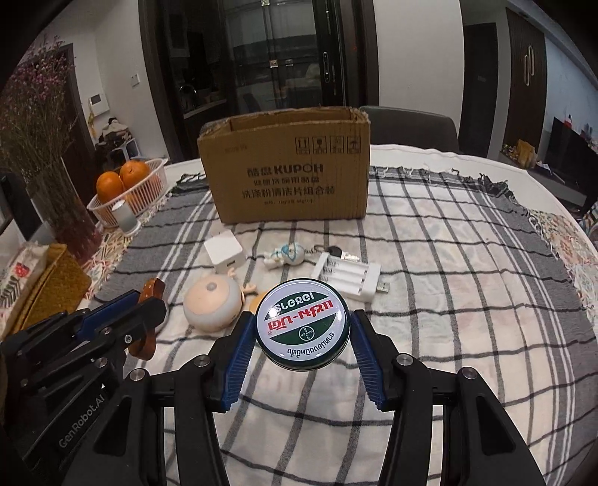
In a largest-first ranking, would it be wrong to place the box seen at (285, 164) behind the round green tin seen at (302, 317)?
yes
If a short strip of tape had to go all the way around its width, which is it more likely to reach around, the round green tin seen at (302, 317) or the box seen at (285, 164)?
the round green tin
